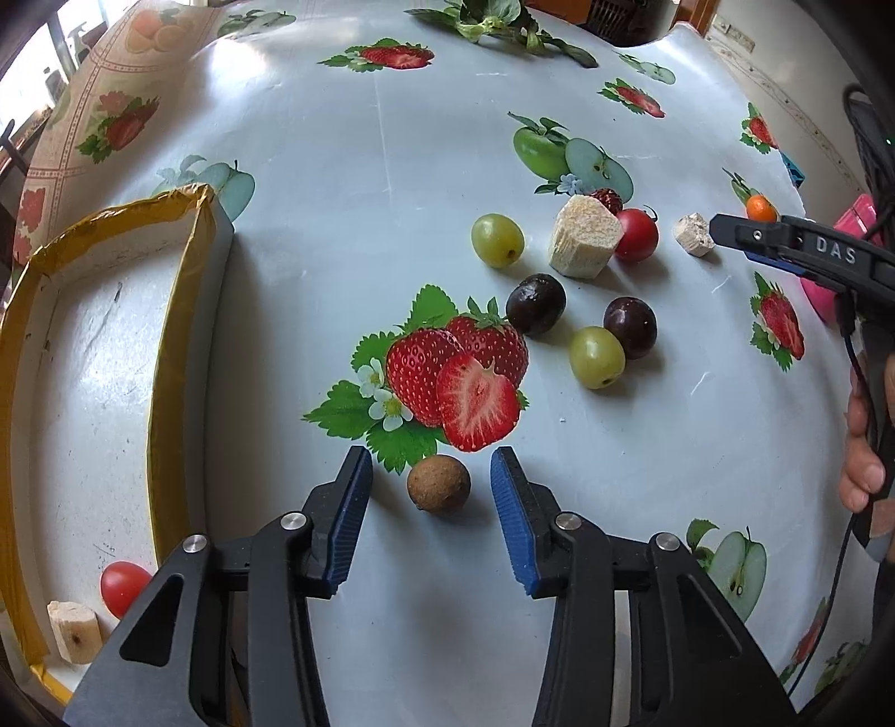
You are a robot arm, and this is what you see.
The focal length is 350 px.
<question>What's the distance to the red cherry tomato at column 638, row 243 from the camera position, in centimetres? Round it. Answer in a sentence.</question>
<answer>The red cherry tomato at column 638, row 243 sits 15 centimetres from the camera.</answer>
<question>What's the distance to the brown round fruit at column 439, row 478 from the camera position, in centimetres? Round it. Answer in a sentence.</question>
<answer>The brown round fruit at column 439, row 478 sits 11 centimetres from the camera.</answer>
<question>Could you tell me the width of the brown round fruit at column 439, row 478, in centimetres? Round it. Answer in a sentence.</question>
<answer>To fit around the brown round fruit at column 439, row 478, the fingers should spread 2 centimetres.</answer>
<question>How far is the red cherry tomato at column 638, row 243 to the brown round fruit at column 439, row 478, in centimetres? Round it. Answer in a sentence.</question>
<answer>As the crow flies, the red cherry tomato at column 638, row 243 to the brown round fruit at column 439, row 478 is 15 centimetres.</answer>
